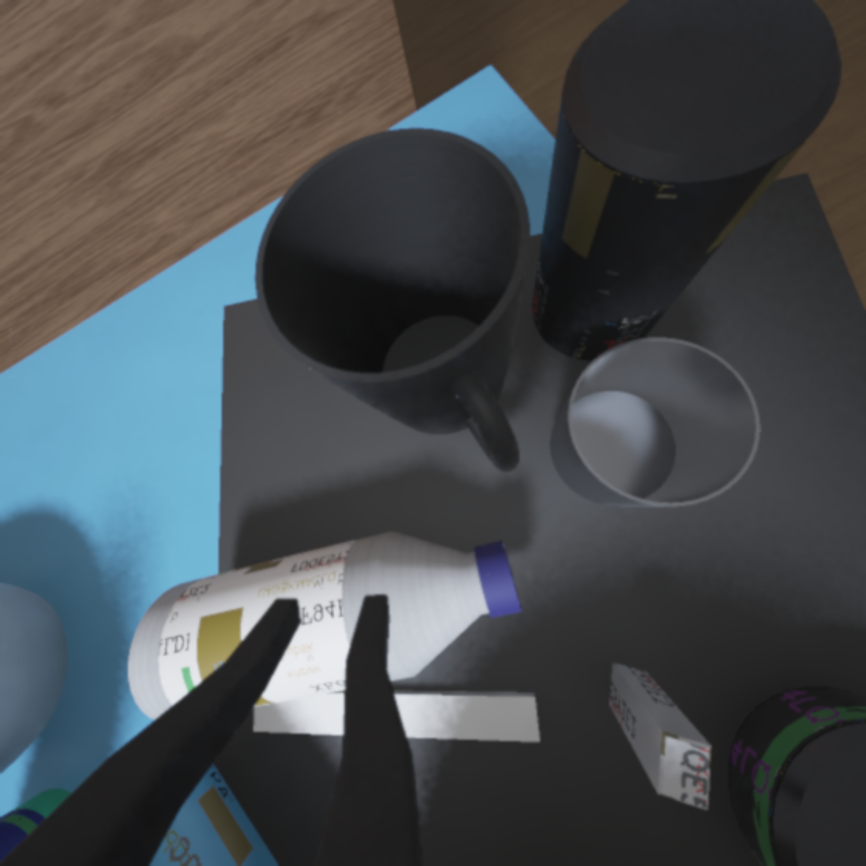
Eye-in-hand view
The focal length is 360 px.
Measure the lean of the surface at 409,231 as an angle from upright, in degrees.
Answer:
3
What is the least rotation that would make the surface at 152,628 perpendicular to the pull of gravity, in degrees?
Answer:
28
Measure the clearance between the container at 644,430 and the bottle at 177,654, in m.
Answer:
0.04
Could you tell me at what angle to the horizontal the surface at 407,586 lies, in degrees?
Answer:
33
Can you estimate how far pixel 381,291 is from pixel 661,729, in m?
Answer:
0.21
